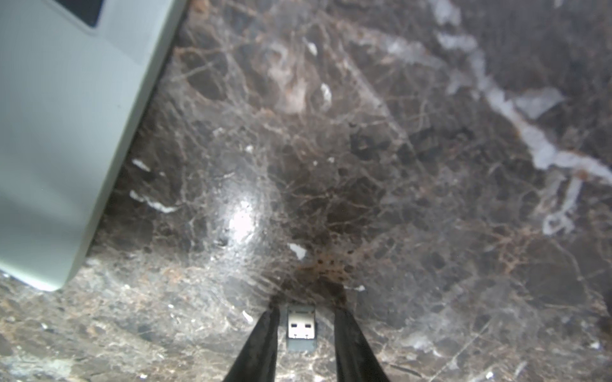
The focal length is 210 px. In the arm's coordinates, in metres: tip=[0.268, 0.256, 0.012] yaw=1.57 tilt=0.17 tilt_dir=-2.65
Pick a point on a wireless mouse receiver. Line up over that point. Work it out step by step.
Wireless mouse receiver: at (300, 328)
Spot straight below the gripper: (304, 318)
Offset right in the image: about -0.001 m
Offset up in the image: about -0.005 m
Image right, in the arm's axes = (cos(yaw), sin(yaw)) = (cos(1.57), sin(1.57)) = (0.001, 1.000)
Image up, in the arm's axes = (-sin(yaw), cos(yaw)) = (-1.000, 0.001)
Move = offset right * image right + offset up * image up = -0.001 * (0.001, 1.000) + (-0.005) * (-1.000, 0.001) = (0.005, -0.001) m
New position = tip + move = (0.268, 0.256) + (0.005, -0.001) = (0.273, 0.255) m
Length of the move = sqrt(0.005^2 + (-0.001)^2) = 0.005 m
Already lined up (within 0.02 m)? 0.005 < 0.02, so yes
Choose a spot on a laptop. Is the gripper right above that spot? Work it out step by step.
Laptop: at (66, 131)
Spot straight below the gripper: (304, 318)
Offset right in the image: about -0.073 m
Offset up in the image: about 0.074 m
Image right, in the arm's axes = (cos(yaw), sin(yaw)) = (cos(1.57), sin(1.57)) = (0.001, 1.000)
Image up, in the arm's axes = (-sin(yaw), cos(yaw)) = (-1.000, 0.001)
Move = offset right * image right + offset up * image up = -0.073 * (0.001, 1.000) + 0.074 * (-1.000, 0.001) = (-0.074, -0.073) m
New position = tip + move = (0.268, 0.256) + (-0.074, -0.073) = (0.194, 0.183) m
Length of the move = sqrt((-0.074)^2 + (-0.073)^2) = 0.104 m
Lined up (within 0.02 m)? 0.104 >= 0.02, so no
